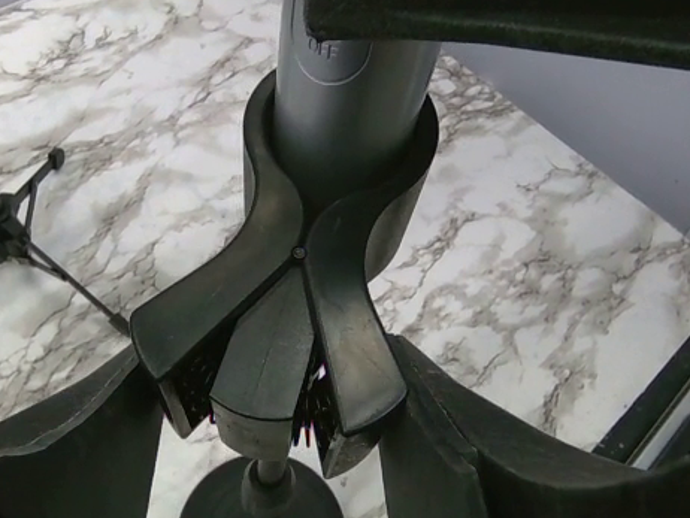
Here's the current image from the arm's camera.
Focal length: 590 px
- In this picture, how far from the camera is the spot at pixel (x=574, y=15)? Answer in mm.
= 94
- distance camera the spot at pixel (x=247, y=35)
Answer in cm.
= 65
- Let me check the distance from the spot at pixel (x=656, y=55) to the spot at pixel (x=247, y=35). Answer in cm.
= 61
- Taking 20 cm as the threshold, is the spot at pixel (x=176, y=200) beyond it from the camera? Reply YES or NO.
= YES
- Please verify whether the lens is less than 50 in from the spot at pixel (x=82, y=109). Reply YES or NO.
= YES
